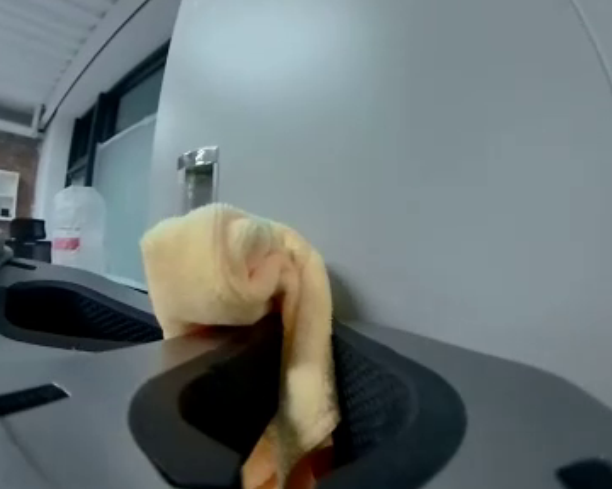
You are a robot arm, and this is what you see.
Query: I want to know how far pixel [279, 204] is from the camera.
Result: About 13.0 cm
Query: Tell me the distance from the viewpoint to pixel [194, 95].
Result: About 16.1 cm
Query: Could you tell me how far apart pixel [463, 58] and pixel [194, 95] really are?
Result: About 17.6 cm
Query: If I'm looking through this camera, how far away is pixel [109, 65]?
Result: About 161.7 cm
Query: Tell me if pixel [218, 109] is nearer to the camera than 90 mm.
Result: Nope
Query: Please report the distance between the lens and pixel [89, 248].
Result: About 104.9 cm
